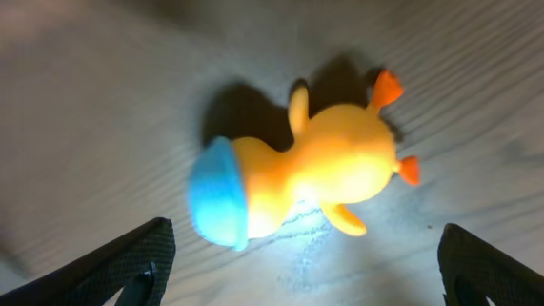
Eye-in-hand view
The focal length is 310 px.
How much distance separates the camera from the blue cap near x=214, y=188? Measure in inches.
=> It's roughly 5 inches from the lens.
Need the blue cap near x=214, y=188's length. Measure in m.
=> Maybe 0.05 meters.
